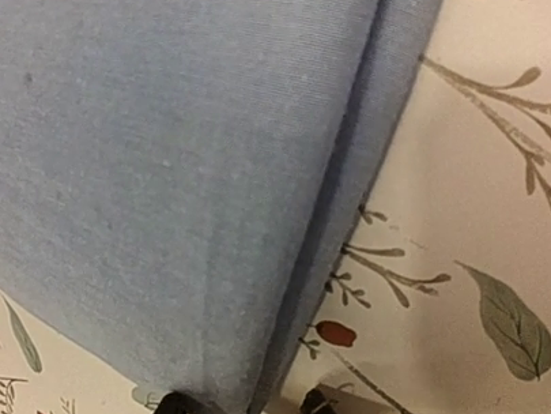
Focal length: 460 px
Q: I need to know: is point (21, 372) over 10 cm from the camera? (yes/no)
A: yes
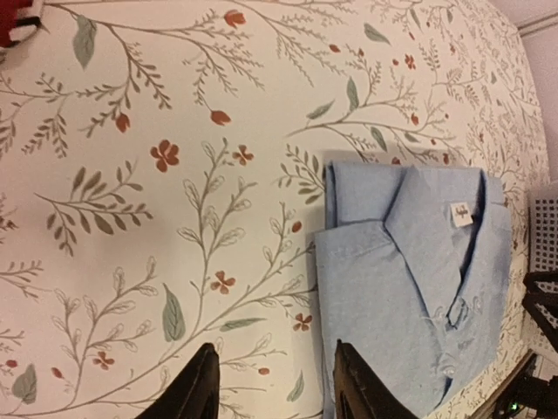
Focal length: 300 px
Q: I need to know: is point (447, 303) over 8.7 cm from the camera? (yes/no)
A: yes
